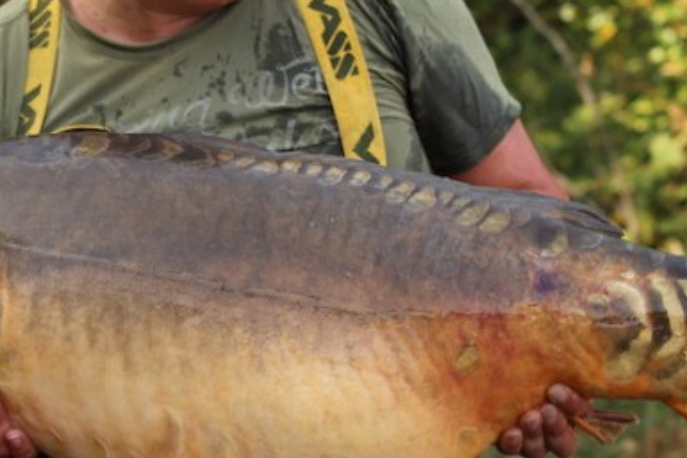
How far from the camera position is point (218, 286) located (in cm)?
244

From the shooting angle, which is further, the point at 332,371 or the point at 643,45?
the point at 643,45

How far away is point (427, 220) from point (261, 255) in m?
0.21

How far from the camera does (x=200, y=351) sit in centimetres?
243

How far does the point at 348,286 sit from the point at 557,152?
3.86 m

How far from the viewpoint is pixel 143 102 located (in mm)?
2835

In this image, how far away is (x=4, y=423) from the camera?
247cm

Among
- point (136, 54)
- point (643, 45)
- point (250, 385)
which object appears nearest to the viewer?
point (250, 385)

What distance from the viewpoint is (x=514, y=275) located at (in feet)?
8.02

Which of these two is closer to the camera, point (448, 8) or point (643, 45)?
point (448, 8)

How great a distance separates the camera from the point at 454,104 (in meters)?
2.87

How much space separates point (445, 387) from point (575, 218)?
0.88ft

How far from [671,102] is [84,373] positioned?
3732 mm

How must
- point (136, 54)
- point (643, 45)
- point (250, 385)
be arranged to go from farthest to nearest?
point (643, 45) > point (136, 54) > point (250, 385)

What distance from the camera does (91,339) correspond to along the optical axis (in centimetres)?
243

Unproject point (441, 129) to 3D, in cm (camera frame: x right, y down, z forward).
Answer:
(14, -14, 289)

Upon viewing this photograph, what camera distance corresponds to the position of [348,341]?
244 centimetres

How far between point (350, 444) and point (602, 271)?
0.37 meters

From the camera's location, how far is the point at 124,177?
98.8 inches

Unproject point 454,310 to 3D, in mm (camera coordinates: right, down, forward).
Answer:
(134, 100, 2444)

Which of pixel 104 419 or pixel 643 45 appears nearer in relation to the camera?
pixel 104 419

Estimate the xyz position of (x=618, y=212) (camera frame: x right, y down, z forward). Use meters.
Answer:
(0.81, -0.05, 5.97)
